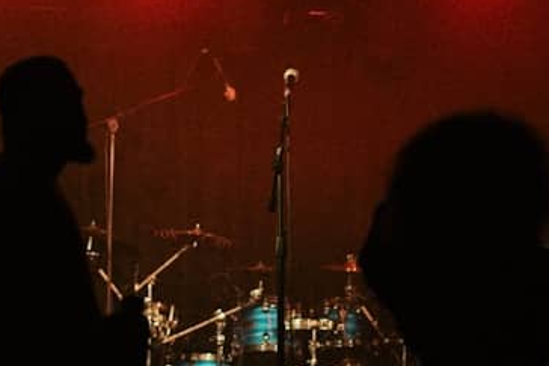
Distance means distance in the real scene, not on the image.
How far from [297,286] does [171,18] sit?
2.37 metres

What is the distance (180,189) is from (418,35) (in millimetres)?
2285

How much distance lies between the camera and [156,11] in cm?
1045

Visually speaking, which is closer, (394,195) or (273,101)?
(394,195)

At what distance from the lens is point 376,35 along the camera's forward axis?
10.5 m

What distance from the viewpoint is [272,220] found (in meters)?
10.7

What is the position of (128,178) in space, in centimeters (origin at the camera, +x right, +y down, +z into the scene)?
(-118, -4, 1060)

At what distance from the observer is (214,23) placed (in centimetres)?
1052

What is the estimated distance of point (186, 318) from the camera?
33.8 ft

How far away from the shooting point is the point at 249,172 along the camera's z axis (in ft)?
35.2

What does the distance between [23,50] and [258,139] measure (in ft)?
6.58

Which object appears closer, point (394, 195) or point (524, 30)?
point (394, 195)

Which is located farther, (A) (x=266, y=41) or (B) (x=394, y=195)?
(A) (x=266, y=41)

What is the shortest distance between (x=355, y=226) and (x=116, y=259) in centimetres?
198

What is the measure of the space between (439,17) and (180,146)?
2334 mm

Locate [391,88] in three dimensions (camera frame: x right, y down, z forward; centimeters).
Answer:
(95, -77, 1062)

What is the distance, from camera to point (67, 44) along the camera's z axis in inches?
408

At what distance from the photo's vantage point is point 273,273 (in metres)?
9.37

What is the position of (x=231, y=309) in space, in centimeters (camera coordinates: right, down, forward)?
(-32, 95, 975)

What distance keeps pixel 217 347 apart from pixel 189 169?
2.04 m

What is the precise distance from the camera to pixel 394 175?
2.85 metres
